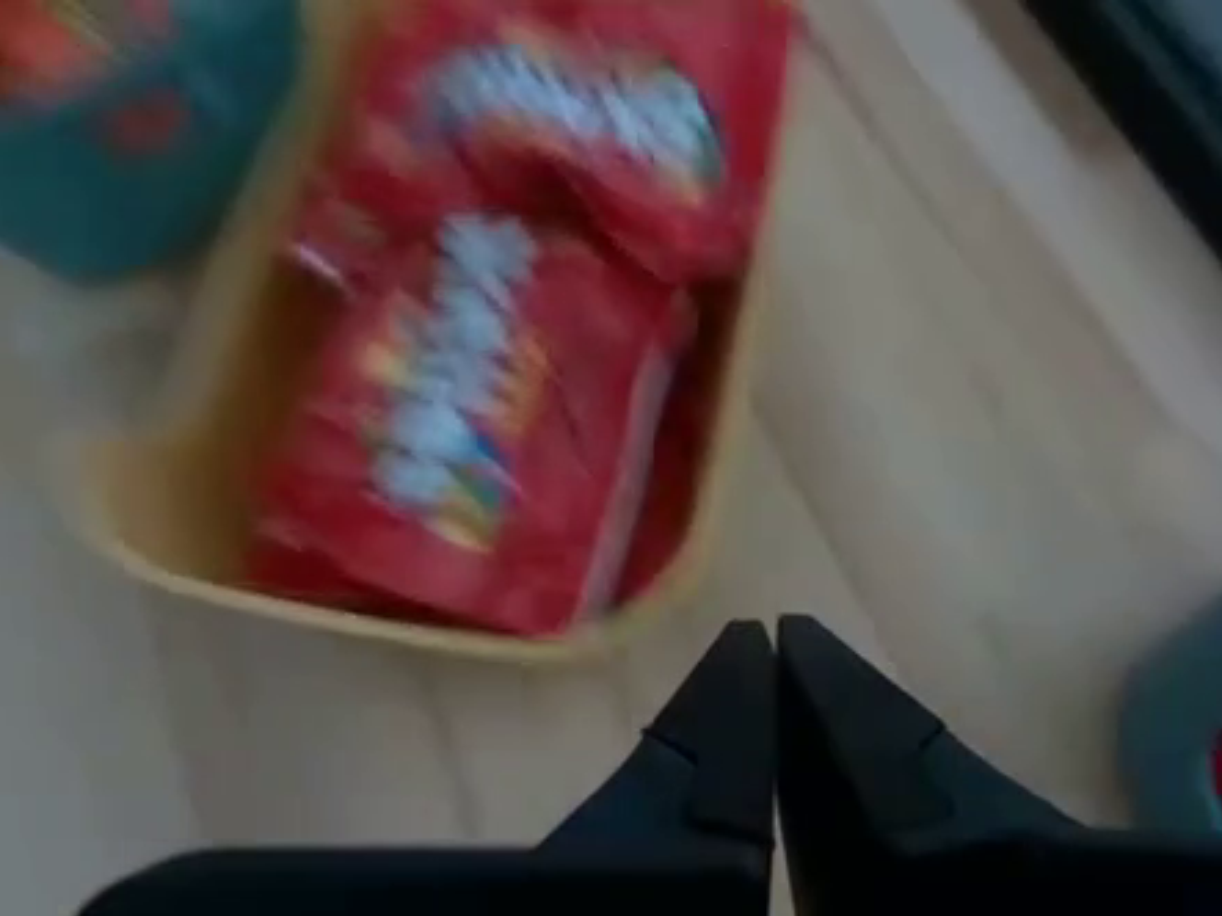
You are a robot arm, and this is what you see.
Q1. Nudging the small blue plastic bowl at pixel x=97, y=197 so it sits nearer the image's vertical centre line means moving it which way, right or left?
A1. right

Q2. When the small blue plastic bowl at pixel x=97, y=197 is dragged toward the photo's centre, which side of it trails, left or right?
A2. left

